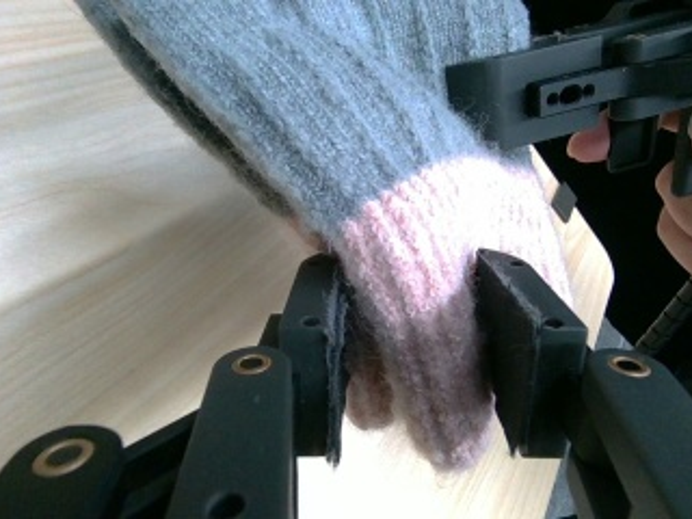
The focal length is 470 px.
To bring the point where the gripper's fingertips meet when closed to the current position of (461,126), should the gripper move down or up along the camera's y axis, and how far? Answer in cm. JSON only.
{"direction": "up", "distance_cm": 3.7}

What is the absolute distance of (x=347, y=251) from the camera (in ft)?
0.28

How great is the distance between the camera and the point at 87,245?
16.6 centimetres

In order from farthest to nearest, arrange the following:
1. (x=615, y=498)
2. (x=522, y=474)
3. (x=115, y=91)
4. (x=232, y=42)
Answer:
1. (x=522, y=474)
2. (x=115, y=91)
3. (x=232, y=42)
4. (x=615, y=498)

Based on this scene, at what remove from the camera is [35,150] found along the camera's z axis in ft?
0.55

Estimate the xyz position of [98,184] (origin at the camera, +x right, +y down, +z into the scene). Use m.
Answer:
(-0.090, -0.027, 0.175)

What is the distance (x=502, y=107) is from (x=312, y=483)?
14.8cm

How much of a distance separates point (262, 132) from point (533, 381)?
0.06m

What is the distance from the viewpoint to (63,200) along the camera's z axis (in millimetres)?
167

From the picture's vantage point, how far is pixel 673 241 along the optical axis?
0.17 m

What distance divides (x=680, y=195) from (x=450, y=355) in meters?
0.11

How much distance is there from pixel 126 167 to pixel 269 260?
0.216 feet

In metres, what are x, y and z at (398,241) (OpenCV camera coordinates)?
(0.010, -0.003, 0.086)

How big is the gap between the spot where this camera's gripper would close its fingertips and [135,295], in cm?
10.5

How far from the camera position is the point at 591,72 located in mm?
114

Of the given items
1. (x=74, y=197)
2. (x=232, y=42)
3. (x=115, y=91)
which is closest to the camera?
(x=232, y=42)

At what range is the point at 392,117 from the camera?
91mm

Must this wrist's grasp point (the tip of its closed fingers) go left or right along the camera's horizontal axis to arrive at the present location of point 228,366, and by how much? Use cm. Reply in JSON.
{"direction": "left", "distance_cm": 3.2}

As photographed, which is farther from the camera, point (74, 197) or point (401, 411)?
point (74, 197)

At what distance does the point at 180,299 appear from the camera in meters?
0.18

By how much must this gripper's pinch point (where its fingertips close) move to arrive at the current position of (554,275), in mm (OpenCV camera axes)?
(39, -3, 6)

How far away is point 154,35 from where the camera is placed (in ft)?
0.26

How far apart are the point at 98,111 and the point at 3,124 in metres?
0.03

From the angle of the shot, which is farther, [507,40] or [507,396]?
[507,40]

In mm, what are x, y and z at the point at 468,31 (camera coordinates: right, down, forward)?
(28, -52, 104)

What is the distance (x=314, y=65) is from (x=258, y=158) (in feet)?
0.07
